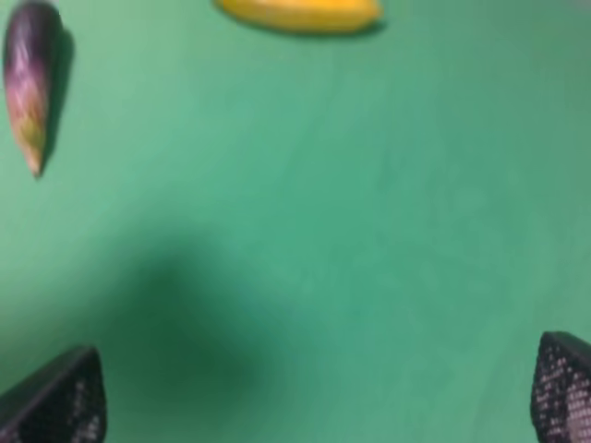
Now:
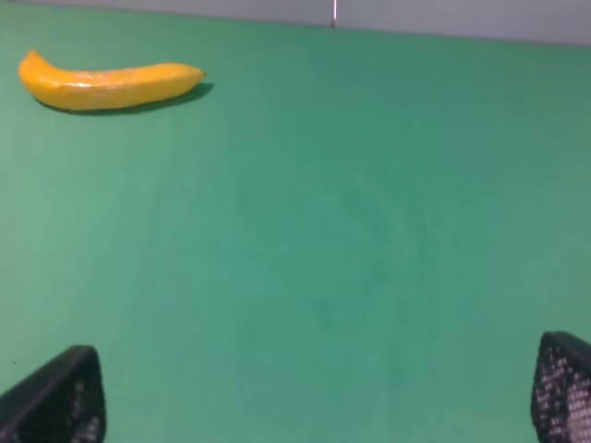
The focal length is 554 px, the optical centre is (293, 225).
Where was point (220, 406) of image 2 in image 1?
[312, 368]
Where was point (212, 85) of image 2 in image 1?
[385, 24]
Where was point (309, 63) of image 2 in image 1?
[498, 24]
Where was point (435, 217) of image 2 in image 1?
[583, 244]
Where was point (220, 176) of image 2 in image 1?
[368, 132]
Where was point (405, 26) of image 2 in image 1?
out of view
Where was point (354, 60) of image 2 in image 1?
[548, 33]
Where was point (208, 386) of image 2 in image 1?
[305, 344]
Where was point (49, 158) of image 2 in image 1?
[211, 66]
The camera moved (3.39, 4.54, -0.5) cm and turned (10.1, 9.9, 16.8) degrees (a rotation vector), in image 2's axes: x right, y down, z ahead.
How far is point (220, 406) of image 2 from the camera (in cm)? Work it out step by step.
In image 1: (312, 368)
Lens distortion: small
With the camera's turn undone = (312, 368) rotated by (-10.1, -9.9, -16.8) degrees = (274, 479)
Disparity in y = 479 - 406 = 73 px
Pixels from centre = 479 - 225 = 254 px
Depth = (focal length * move down - pixels from centre * move ahead) / disparity = (554 * 4.54 - 254 * (-0.5)) / 73 = (2515.16 - (-127)) / 73 = 2642.16 / 73 = 36.2 cm
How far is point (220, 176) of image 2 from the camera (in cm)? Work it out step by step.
In image 1: (368, 132)
Lens distortion: small
With the camera's turn undone = (368, 132) rotated by (-10.1, -9.9, -16.8) degrees = (257, 226)
Disparity in y = 226 - 176 = 50 px
Pixels from centre = 226 - 225 = 1 px
Depth = (focal length * move down - pixels from centre * move ahead) / disparity = (554 * 4.54 - 1 * (-0.5)) / 50 = (2515.16 - (-0.5)) / 50 = 2515.66 / 50 = 50.3 cm
